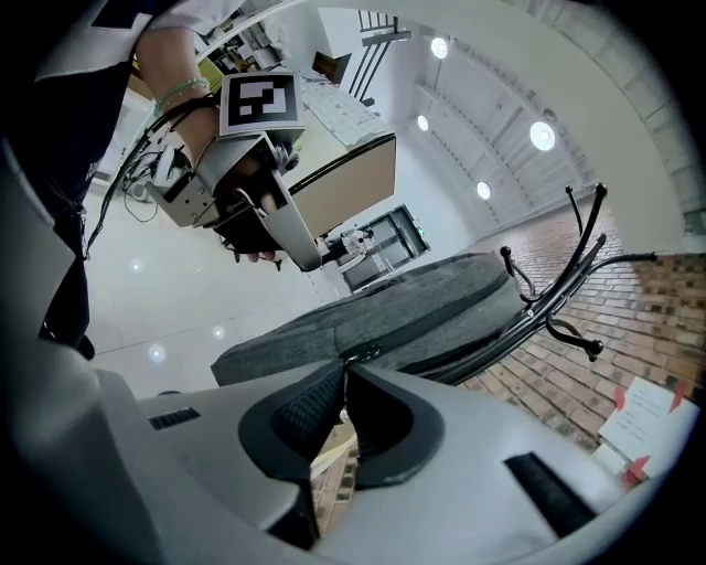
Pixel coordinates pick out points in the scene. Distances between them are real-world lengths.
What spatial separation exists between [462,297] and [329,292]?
3.287 m

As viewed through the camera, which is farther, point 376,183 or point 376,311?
point 376,183

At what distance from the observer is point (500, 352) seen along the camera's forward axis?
20.7 centimetres

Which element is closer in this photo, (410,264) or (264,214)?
(264,214)

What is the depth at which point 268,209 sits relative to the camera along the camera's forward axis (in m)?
0.124

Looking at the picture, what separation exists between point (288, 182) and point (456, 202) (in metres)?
4.657

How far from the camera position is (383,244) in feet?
14.853

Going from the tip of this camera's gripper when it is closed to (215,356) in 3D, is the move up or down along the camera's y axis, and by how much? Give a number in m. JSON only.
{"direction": "down", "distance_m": 0.427}

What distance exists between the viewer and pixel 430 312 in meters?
0.129

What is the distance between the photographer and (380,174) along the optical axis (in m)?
1.388

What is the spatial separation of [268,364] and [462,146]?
562.5 cm

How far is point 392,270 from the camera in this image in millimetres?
4516

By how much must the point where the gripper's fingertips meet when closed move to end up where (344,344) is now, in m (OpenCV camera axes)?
(0.002, -0.001, 0.023)

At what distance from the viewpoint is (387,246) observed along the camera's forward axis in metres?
4.513

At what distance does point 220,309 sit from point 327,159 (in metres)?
1.343

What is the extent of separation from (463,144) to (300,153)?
465.6 centimetres

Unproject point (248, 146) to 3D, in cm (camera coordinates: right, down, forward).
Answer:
(-7.0, -9.2, 8.6)

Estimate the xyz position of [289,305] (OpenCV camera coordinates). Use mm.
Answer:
(-727, 298, 1907)

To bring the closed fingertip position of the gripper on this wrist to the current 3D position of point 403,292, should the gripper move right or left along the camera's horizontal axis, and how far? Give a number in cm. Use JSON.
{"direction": "right", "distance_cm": 5.6}

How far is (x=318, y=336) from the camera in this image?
0.469 ft

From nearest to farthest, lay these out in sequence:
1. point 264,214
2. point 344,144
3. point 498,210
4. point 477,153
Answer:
point 264,214 → point 344,144 → point 477,153 → point 498,210

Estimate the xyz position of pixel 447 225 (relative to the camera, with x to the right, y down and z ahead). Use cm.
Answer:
(264.9, -149.4, 408.5)

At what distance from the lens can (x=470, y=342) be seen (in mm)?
128

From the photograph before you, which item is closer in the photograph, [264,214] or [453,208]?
[264,214]

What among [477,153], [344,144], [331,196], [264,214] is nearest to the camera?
[264,214]

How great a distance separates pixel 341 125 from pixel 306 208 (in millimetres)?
758

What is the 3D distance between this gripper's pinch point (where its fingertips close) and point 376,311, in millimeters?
51
